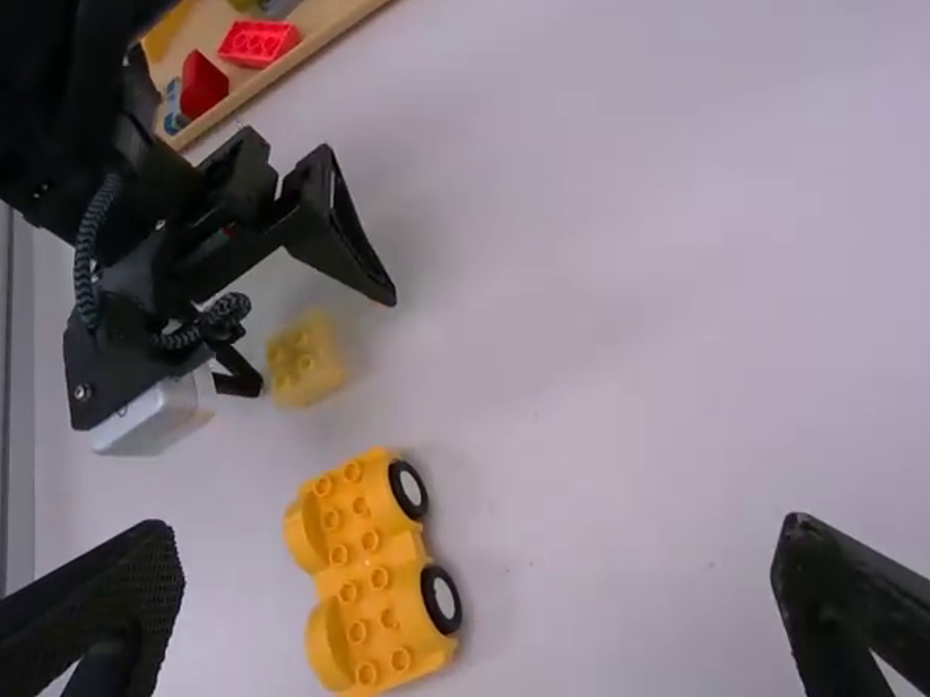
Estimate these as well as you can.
Tell me whether the jaws would still fall short of the block at (308, 369) once pushed 50 cm along their axis. Yes or no?
=> No
How far apart sideways are the gripper tips and the block at (308, 369), and in what direction?
=> Left: 8.5 cm
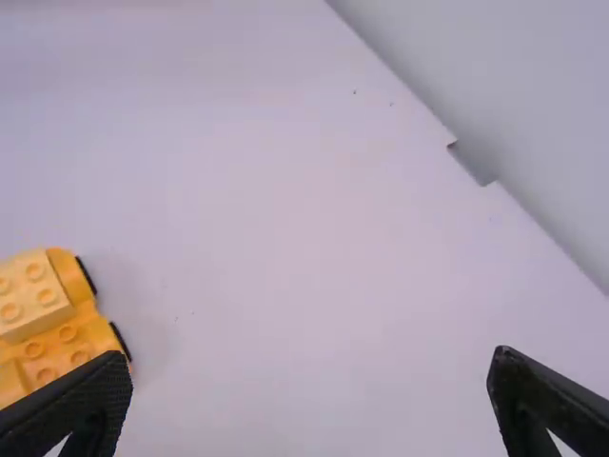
Tell me whether the jaws would still fall short of the dark wheel at (79, 266) once pushed 5 cm along their axis. Yes or no?
=> Yes
How far apart sideways are the gripper tips and the dark wheel at (79, 266), and in what direction?
=> Left: 13.4 cm
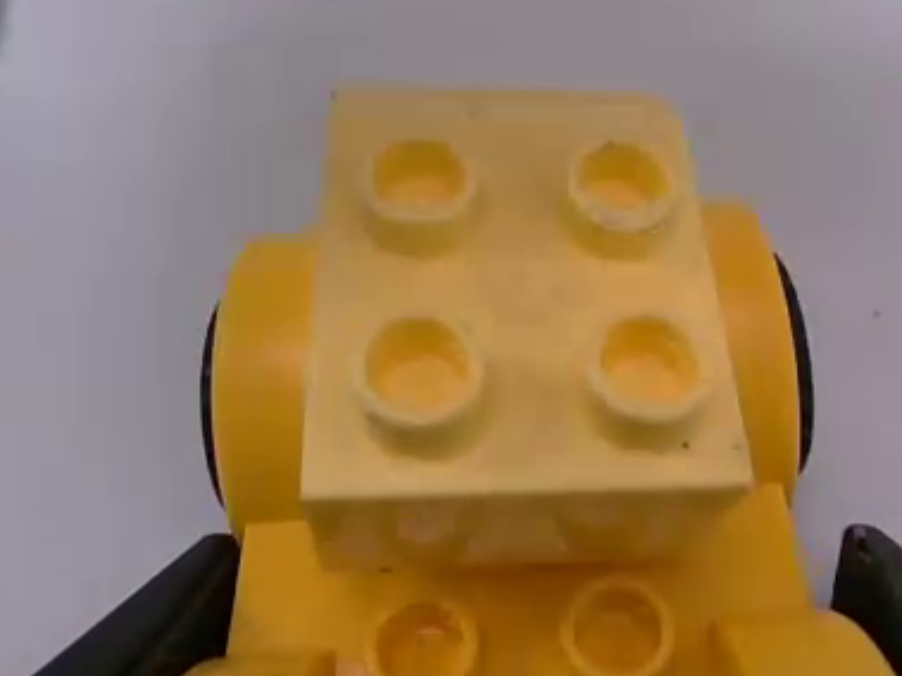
How far apart sideways are the gripper tips and the dark wheel at (205, 382), and in what direction?
=> Left: 3.5 cm
